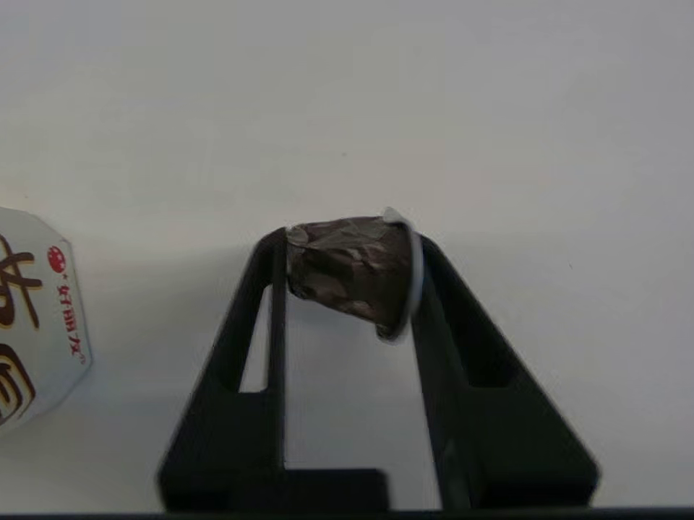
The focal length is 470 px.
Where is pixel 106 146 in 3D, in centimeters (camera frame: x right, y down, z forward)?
(-7.6, -3.6, 14.2)

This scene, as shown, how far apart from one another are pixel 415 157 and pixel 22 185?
0.125 meters

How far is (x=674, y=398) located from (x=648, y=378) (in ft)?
0.034

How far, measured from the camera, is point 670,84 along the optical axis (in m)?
0.156

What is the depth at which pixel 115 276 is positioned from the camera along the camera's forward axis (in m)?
0.142

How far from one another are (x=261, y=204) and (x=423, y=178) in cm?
5.2

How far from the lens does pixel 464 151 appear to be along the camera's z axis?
151 millimetres

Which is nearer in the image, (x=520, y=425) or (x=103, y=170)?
(x=520, y=425)

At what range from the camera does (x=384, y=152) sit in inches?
5.87

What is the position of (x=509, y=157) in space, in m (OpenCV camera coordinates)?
(0.051, -0.033, 0.152)

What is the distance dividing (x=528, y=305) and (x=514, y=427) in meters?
0.091

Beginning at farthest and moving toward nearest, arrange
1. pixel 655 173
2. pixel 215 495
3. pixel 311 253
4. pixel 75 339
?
pixel 655 173, pixel 75 339, pixel 311 253, pixel 215 495

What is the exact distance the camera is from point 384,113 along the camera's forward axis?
149mm

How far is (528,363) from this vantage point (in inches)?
5.98

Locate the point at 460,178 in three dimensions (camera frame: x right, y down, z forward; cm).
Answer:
(3.6, -2.6, 15.1)

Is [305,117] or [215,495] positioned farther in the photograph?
[305,117]

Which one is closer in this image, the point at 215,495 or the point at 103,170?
the point at 215,495

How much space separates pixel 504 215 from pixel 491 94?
39mm

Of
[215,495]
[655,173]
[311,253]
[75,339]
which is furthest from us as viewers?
[655,173]

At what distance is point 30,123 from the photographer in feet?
0.461

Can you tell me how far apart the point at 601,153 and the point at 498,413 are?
0.383 ft

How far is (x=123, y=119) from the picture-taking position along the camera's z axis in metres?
0.143

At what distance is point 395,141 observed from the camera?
0.490 ft
